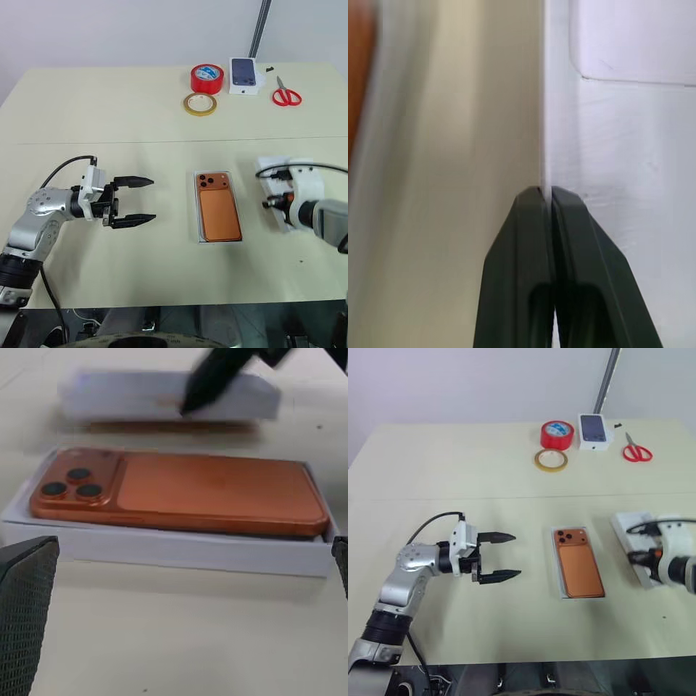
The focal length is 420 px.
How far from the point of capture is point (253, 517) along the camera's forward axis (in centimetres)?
21.8

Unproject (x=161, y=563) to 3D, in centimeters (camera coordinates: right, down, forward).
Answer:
(-0.7, 2.2, 22.1)

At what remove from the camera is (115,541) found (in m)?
0.219

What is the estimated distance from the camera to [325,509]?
0.748 ft

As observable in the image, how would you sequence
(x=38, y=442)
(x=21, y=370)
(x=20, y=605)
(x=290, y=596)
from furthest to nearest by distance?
(x=21, y=370), (x=38, y=442), (x=290, y=596), (x=20, y=605)

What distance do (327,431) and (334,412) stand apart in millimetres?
54

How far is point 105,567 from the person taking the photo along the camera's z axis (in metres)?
0.219

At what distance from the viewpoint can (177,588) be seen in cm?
20.9

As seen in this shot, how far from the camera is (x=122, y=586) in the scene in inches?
8.17

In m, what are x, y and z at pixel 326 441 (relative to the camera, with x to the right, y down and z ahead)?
(0.130, -0.069, 0.356)

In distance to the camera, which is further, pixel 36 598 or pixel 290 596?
pixel 290 596

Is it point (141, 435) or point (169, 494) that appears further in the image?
point (141, 435)

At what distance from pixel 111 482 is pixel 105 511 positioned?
26mm

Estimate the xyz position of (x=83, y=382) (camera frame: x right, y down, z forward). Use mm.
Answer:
(-78, -121, 353)

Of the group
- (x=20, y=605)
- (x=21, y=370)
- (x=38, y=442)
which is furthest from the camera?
(x=21, y=370)

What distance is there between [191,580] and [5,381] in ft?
1.244

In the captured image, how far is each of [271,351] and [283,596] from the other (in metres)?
0.168

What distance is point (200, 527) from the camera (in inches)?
8.61

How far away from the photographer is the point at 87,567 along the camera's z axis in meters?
0.219

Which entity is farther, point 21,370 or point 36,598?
point 21,370

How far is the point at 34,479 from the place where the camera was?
0.249m

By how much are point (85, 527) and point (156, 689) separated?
0.094m

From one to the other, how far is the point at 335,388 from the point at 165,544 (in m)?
0.363
